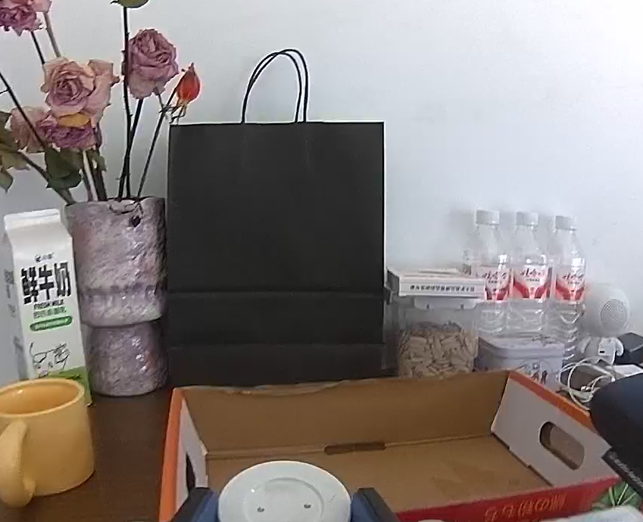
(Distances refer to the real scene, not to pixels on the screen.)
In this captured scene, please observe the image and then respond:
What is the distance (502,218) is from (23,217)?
623 millimetres

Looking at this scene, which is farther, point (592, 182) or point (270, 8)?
point (592, 182)

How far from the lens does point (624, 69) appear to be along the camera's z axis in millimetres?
791

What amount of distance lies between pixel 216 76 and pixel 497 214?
0.42m

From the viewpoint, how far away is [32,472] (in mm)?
395

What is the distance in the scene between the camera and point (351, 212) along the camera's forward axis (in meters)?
0.66

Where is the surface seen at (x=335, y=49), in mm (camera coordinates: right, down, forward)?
(23, -295, 747)

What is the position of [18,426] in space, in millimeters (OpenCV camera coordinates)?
(-237, 122, 382)

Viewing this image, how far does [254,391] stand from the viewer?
0.49 m

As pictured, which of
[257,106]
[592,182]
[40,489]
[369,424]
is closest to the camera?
[40,489]

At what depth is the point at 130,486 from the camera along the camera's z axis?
1.419 ft

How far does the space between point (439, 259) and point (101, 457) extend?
1.703ft

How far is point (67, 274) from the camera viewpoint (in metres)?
0.59

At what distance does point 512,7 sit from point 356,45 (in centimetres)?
25.4

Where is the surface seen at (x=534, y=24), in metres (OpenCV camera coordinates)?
(0.322, -0.371, 0.769)

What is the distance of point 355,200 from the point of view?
2.150 ft

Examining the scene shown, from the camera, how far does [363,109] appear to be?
2.490 feet

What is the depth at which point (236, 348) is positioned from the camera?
2.173 feet

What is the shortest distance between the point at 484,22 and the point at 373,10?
16.5cm

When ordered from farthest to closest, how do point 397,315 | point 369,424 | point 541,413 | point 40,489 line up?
point 397,315, point 369,424, point 541,413, point 40,489

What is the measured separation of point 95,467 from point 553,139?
0.74 meters

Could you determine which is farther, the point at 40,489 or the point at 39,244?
the point at 39,244

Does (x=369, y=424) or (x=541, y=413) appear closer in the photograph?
(x=541, y=413)
